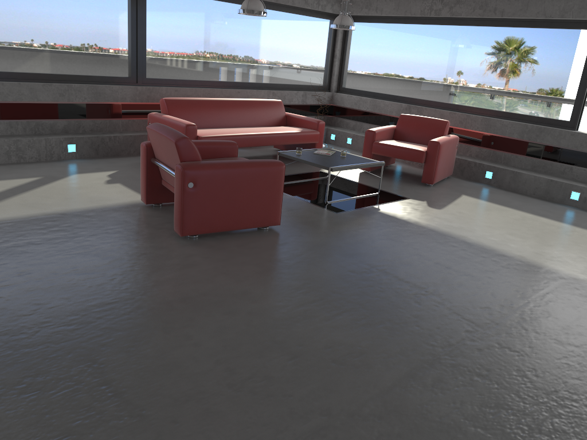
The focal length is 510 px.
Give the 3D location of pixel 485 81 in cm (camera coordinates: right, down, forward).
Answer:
(312, -226, 826)

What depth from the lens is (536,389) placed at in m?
2.82

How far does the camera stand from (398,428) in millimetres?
2416

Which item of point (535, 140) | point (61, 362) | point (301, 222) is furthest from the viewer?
point (535, 140)

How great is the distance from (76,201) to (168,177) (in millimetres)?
1054

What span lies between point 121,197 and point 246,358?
10.7 ft

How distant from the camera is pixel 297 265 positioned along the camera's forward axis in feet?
13.7

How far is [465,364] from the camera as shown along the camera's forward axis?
2.99 m

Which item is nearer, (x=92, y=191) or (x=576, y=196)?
(x=92, y=191)

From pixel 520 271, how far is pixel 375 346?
210cm

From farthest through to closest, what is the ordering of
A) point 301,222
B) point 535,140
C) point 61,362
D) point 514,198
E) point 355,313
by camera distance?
point 535,140
point 514,198
point 301,222
point 355,313
point 61,362

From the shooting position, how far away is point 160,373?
2641 millimetres

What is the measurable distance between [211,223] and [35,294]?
1.61 meters

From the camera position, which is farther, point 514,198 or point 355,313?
point 514,198

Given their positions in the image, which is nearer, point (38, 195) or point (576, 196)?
point (38, 195)

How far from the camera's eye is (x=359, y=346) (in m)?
3.07

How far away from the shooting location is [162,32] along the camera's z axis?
7765mm

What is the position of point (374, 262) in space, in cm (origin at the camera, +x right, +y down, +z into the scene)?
(70, 36, 439)

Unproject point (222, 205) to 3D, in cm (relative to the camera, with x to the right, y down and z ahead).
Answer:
(-63, -13, 453)

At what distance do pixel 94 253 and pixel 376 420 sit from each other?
8.56 feet

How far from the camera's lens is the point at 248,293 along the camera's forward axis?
3.61 m

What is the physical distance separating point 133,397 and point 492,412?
1.80 metres

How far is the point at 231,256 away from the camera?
420 centimetres
